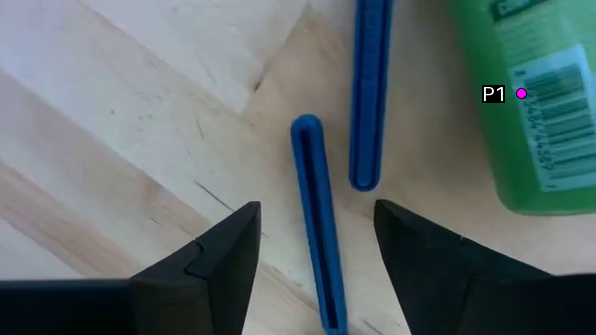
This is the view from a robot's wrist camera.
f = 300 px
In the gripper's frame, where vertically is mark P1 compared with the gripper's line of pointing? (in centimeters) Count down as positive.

-4.7

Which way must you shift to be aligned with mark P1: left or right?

right

